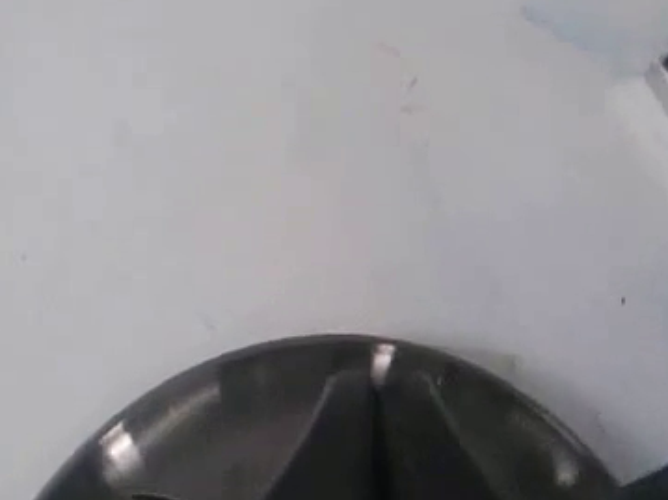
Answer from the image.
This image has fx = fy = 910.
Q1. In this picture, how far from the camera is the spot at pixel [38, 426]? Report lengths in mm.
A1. Roughly 354mm.

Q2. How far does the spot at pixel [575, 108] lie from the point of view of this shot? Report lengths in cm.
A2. Roughly 49.1cm.

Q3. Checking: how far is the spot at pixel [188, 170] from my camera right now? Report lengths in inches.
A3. Roughly 16.7in.

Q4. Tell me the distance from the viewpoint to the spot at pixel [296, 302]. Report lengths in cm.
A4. Roughly 39.9cm.

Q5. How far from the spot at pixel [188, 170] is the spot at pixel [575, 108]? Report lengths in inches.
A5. Roughly 8.4in.

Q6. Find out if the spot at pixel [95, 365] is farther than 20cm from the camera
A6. Yep.

